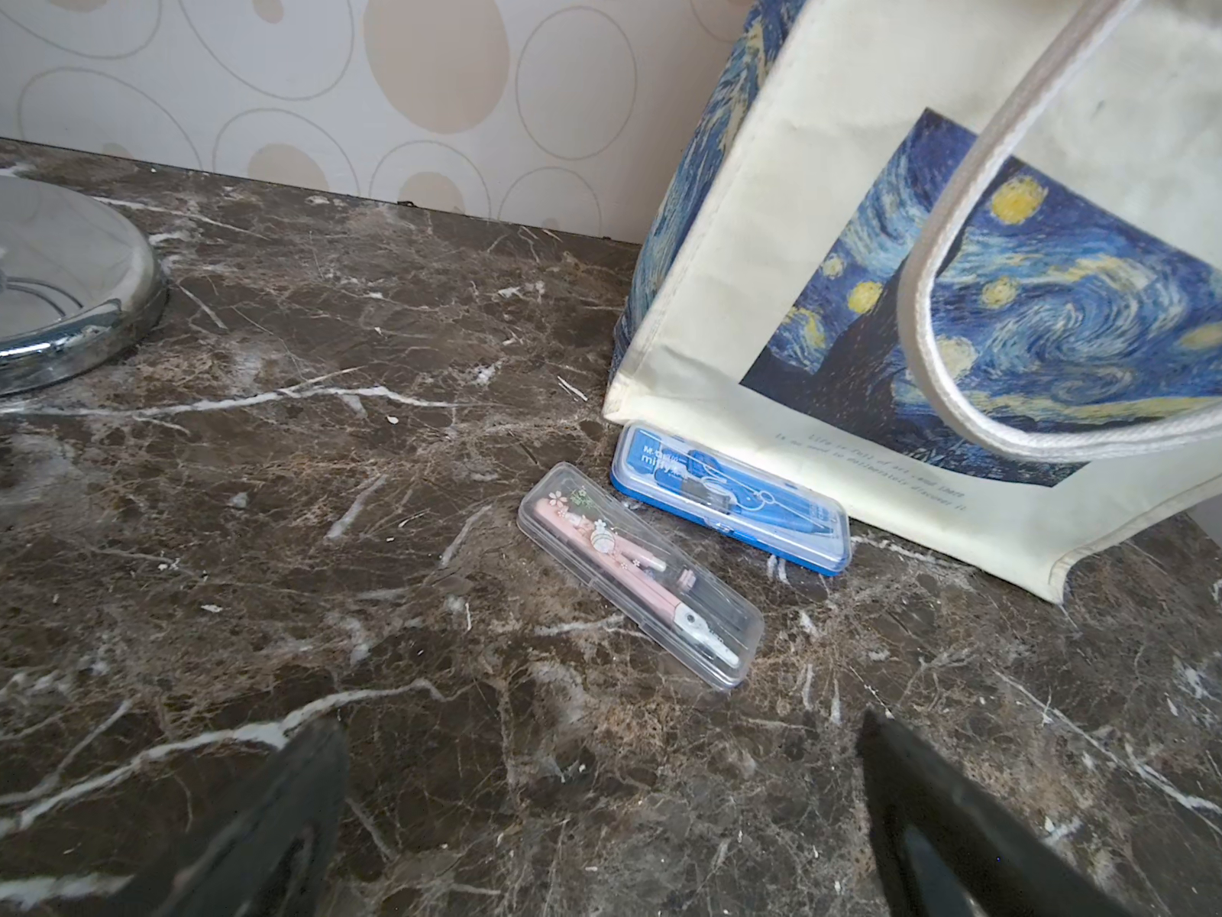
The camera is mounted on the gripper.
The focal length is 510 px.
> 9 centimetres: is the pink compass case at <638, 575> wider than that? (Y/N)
N
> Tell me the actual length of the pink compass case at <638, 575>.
13.9 centimetres
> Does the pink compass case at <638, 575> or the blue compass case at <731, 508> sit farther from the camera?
the blue compass case
